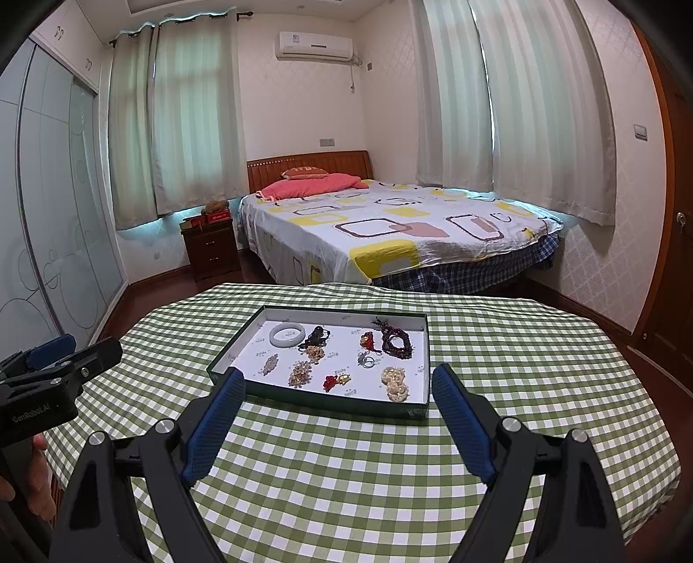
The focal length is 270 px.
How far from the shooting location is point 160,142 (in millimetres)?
1725

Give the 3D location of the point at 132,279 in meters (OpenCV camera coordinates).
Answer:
(-2.141, -0.056, 2.095)

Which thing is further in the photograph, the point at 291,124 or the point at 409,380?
the point at 291,124

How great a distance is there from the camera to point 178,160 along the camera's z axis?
191.3 centimetres

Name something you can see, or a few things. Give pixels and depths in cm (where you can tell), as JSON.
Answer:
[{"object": "red charm", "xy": [331, 383], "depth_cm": 37.7}, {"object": "pale white bangle", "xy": [288, 335]}, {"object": "dark green tray", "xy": [402, 410], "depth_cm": 30.4}]

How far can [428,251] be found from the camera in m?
0.801

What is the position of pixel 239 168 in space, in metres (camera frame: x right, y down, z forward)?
(-0.968, -1.054, 2.205)

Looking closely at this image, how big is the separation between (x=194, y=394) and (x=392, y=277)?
58.8cm

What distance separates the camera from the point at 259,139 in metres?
2.309

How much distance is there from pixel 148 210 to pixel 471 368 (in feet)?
8.551

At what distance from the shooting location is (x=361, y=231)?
899 millimetres

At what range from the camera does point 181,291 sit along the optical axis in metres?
1.996

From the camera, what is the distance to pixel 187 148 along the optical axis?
1.935 m

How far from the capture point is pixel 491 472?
2.19 inches

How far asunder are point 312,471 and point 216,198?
2.510m

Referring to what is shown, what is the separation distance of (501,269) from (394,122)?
2.023 metres

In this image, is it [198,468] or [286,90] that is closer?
[198,468]

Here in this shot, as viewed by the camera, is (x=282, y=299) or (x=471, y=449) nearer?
(x=471, y=449)
